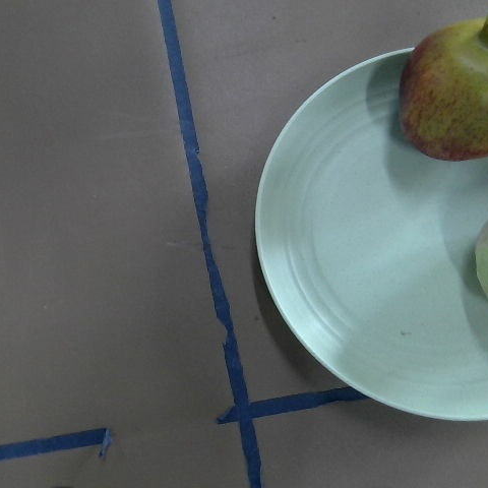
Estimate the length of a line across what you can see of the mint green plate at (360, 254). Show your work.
True size ≈ 20.8 cm
Edges: (377, 57), (377, 401)
Size in the image = 401 - 57 = 344 px
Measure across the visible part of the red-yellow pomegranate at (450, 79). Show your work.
True size ≈ 7.3 cm
Edges: (450, 25), (450, 160)
Size in the image = 160 - 25 = 135 px
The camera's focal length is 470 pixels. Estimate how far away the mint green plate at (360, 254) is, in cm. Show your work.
Distance = focal length * true size / size in the image = 470 * 20.8 / 344 = 28.4 cm
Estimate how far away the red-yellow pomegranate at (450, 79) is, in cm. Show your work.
Distance = focal length * true size / size in the image = 470 * 7.3 / 135 = 25.4 cm
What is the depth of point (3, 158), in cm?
35.0
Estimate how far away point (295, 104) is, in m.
0.33
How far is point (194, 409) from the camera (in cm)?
31.1
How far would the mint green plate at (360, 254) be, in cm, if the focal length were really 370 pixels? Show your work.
Distance = focal length * true size / size in the image = 370 * 20.8 / 344 = 22.4 cm
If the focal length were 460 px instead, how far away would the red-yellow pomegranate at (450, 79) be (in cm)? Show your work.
Distance = focal length * true size / size in the image = 460 * 7.3 / 135 = 24.9 cm
